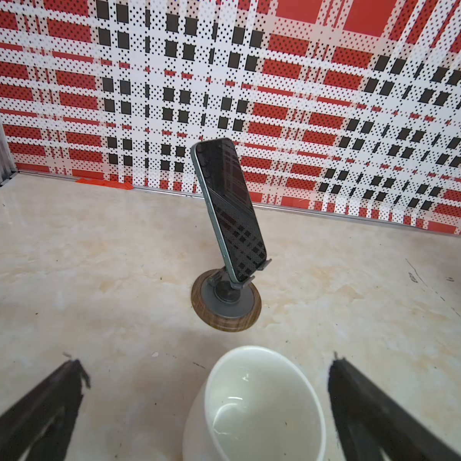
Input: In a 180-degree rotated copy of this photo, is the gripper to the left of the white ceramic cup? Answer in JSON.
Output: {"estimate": "no"}
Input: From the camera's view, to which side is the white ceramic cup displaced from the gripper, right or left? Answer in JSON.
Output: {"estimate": "right"}
